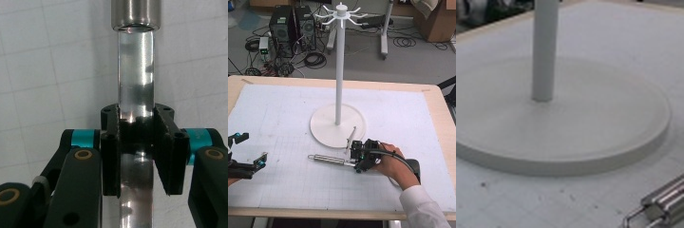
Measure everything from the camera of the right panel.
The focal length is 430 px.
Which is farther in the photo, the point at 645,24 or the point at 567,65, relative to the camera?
the point at 645,24

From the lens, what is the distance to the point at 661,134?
0.349m

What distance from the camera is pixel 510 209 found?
0.268m

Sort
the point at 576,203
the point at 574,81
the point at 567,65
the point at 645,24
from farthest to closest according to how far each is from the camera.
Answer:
the point at 645,24
the point at 567,65
the point at 574,81
the point at 576,203

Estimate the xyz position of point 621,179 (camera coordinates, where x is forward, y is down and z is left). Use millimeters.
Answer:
(307, 46, -34)

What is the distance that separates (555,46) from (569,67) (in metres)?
0.090

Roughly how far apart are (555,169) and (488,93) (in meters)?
0.124

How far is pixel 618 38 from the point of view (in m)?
0.583

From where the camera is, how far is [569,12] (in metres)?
0.688

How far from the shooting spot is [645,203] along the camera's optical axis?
269 millimetres

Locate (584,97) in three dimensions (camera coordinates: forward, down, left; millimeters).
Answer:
(392, -14, -11)

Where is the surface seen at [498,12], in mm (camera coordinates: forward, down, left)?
(2548, -593, 424)

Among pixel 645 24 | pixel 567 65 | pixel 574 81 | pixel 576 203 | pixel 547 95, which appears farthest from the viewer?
pixel 645 24

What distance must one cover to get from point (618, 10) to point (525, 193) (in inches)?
18.98

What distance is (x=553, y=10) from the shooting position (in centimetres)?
34.6

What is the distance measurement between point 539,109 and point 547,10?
0.079 m

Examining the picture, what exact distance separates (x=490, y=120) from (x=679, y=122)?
0.515 ft

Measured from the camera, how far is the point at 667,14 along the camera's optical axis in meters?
0.689

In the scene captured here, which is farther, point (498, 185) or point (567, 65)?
point (567, 65)

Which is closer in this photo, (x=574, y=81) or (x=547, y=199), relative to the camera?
(x=547, y=199)

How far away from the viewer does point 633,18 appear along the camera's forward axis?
0.665 m

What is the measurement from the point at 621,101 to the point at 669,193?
0.431 ft

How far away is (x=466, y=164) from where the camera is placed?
1.011 feet
